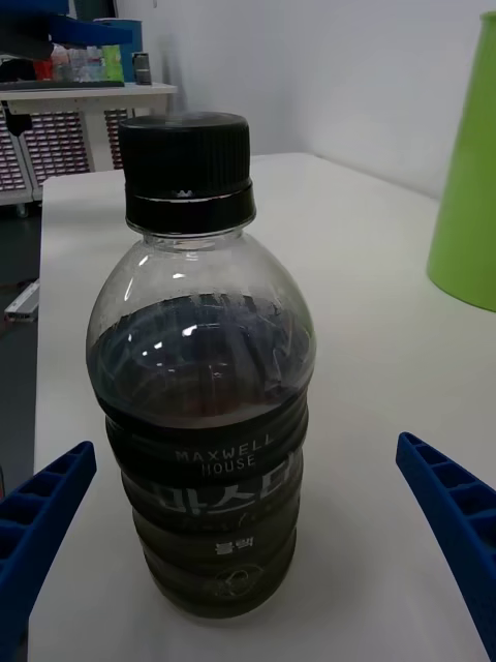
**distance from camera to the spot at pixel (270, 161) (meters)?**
About 0.910 meters.

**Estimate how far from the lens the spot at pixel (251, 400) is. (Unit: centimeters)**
About 10.2 centimeters.

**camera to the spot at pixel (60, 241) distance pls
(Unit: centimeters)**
About 53.0 centimeters.

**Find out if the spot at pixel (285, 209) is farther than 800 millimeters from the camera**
No.

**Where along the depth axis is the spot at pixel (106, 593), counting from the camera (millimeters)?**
About 177 millimeters.

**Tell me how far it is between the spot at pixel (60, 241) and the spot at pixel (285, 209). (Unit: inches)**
About 12.9 inches.

